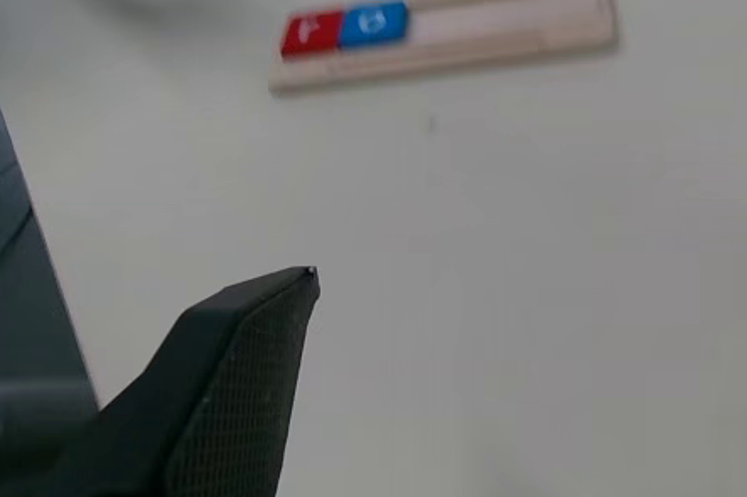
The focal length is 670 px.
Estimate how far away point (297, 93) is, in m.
0.308
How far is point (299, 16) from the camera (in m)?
0.336
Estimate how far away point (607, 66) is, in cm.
28.0
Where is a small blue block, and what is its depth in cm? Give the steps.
Pixel: (380, 22)
Edges: (341, 29), (406, 18)
Span in the image = √((406 − 341)² + (29 − 18)²) = 66 px
Actual span ≈ 3.3 cm
Depth = focal length × actual span ÷ span in the image = 670 × 3.3 ÷ 66 = 33.5 cm
